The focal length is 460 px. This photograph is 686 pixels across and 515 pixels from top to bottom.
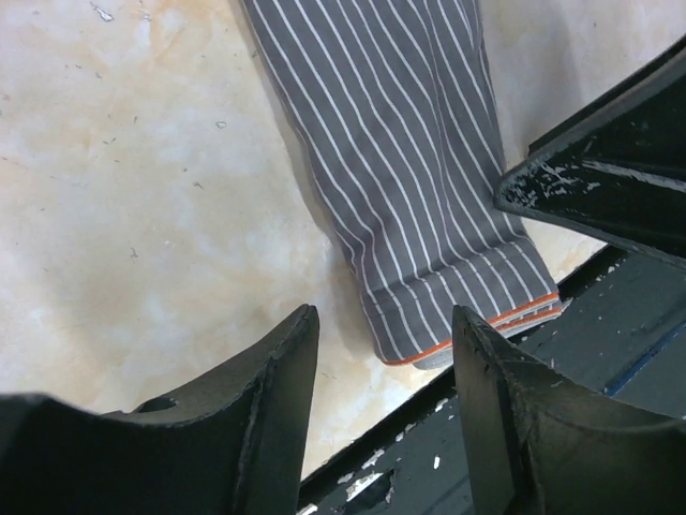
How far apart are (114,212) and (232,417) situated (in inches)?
4.36

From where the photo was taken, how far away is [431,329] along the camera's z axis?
17.0 centimetres

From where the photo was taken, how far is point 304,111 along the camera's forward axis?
16.8cm

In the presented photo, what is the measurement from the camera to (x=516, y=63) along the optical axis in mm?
209

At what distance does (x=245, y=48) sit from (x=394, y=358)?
124 mm

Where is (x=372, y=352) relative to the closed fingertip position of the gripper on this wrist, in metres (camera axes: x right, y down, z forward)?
(-0.001, 0.020, 0.045)

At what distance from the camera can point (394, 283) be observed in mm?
174

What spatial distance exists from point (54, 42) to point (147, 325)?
0.09 metres

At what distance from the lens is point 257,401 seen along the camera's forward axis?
0.271ft

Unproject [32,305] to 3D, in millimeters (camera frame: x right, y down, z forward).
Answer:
(-95, 15, 151)

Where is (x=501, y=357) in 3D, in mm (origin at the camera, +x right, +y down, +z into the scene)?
(34, 21, 96)

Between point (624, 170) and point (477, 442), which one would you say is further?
point (624, 170)

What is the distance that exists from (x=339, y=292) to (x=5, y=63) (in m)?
0.13

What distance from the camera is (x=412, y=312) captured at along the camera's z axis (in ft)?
0.56

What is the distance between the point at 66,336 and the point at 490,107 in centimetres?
17.8

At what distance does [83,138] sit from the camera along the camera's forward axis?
0.15m

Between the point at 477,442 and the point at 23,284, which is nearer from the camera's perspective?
the point at 477,442

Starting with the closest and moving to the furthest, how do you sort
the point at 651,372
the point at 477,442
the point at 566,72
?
the point at 477,442, the point at 566,72, the point at 651,372

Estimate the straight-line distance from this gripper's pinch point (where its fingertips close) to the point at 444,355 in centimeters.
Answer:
4.5

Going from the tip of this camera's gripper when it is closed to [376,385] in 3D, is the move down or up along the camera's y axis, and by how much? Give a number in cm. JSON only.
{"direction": "down", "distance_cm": 3.5}

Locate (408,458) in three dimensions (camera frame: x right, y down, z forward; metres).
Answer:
(0.029, 0.089, 0.202)

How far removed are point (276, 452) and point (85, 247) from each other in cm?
10.0

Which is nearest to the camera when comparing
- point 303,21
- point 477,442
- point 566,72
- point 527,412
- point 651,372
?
point 527,412

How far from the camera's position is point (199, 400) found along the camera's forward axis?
0.08m

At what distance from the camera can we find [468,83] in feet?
0.61

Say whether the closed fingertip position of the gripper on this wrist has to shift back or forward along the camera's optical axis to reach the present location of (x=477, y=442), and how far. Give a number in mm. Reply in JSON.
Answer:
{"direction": "back", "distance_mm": 43}

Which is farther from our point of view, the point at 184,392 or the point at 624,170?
the point at 624,170
